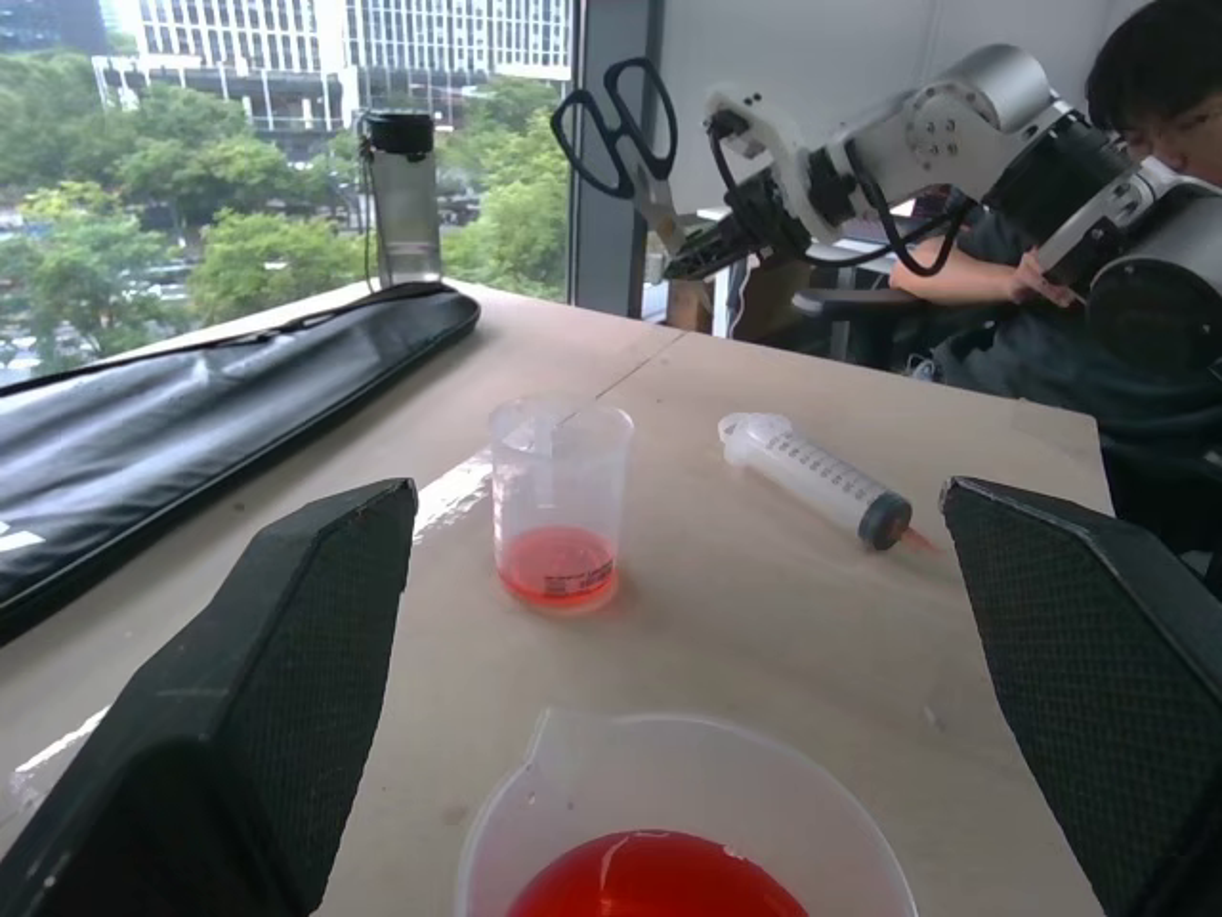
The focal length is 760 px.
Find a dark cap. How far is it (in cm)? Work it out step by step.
Position in the image: (396, 132)
Edges: (369, 133), (432, 133)
Span in the image = 432 - 369 = 63 px
Physical span ~ 6.3 cm
Distance from the camera = focal length * physical span / span in the image = 760 * 6.3 / 63 = 76.0 cm
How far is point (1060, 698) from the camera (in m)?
0.08
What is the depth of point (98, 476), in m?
0.41
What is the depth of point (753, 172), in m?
0.52
